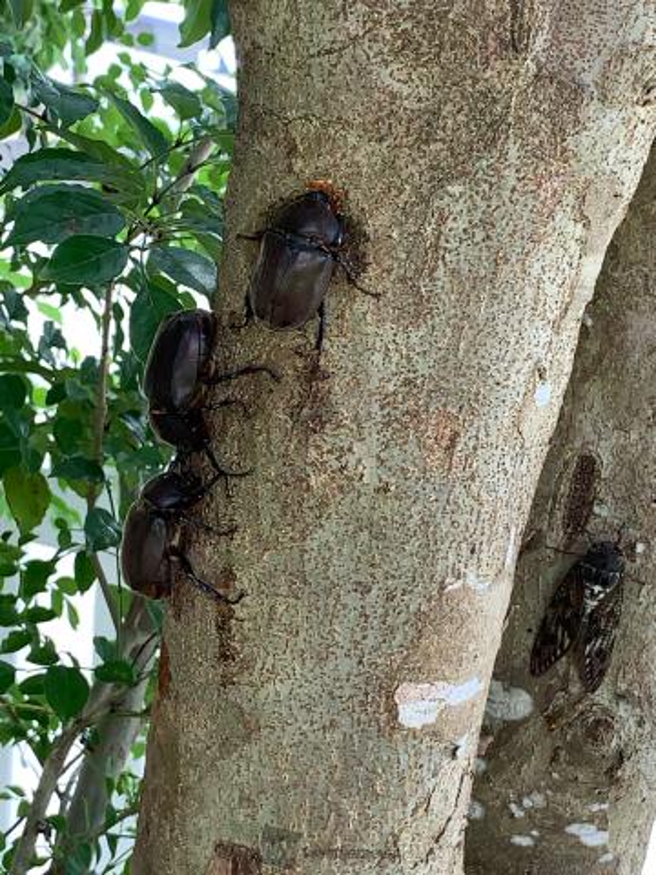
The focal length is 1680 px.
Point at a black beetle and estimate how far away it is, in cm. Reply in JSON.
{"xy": [186, 381], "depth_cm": 54.6}
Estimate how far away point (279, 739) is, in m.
0.525
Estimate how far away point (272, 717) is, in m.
0.525
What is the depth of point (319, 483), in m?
0.513
